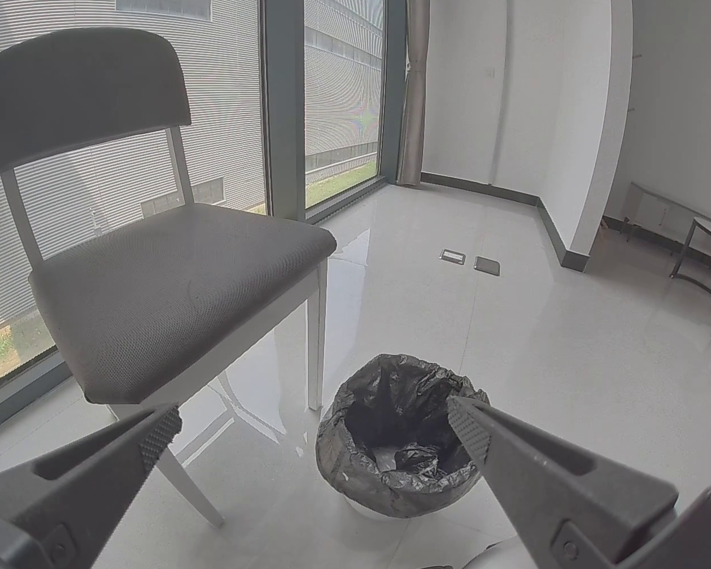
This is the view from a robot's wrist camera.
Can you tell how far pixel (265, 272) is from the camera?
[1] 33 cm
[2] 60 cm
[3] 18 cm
1
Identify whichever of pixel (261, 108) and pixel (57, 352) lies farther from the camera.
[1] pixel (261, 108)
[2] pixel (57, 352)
1
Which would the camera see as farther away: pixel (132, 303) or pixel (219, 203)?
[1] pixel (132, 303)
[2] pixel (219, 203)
2
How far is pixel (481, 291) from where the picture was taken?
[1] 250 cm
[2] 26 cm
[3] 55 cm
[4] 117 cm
4
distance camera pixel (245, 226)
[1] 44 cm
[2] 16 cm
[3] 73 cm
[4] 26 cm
1
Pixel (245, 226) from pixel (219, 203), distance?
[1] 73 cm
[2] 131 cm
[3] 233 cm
1
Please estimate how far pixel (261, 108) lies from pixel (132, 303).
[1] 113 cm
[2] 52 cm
1
